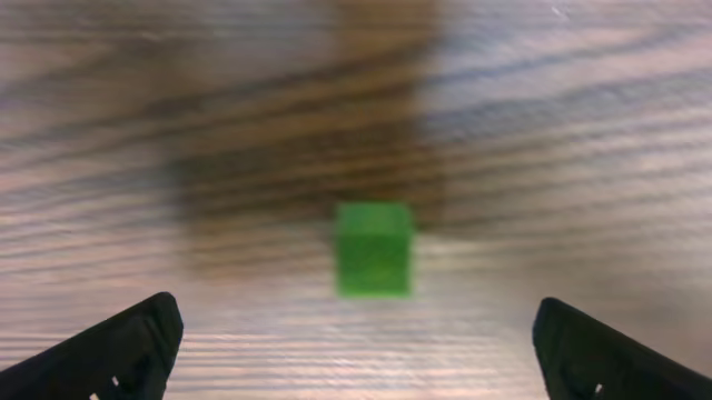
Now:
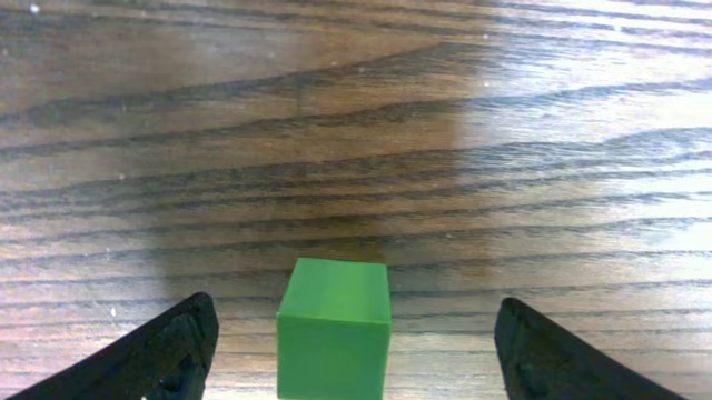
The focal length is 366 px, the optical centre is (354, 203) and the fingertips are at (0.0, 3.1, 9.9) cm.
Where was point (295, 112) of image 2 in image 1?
[332, 93]
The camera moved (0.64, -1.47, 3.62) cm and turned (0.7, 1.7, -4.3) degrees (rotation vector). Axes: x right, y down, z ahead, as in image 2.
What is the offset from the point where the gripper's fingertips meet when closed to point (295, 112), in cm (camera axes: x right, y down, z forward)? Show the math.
Match in image 1: (332, 93)
Lens distortion: small
With the camera's turn undone = (332, 93) rotated by (-0.7, -1.7, 4.3) degrees = (329, 96)
Shift in x = 329 - 295 = 34 px
Pixels from centre = 329 - 354 = -25 px
Depth = (focal length * move right - pixels from centre * move ahead) / shift = (366 * 0.64 - (-25) * 3.62) / 34 = (234.24 - (-90.5)) / 34 = 324.74 / 34 = 9.6 cm
Right of the camera = (x - centre x) * depth / focal length = (295 - 354) * 9.6 / 366 = -1.5 cm
Down from the camera = (y - centre y) * depth / focal length = (112 - 203) * 9.6 / 366 = -2.4 cm
From the fingertips = (right, down, depth) - fingertips = (-1.5, -2.4, 9.6) - (0.0, 3.1, 9.9) = (-1.5, -5.5, -0.3) cm
Between the fingers? no
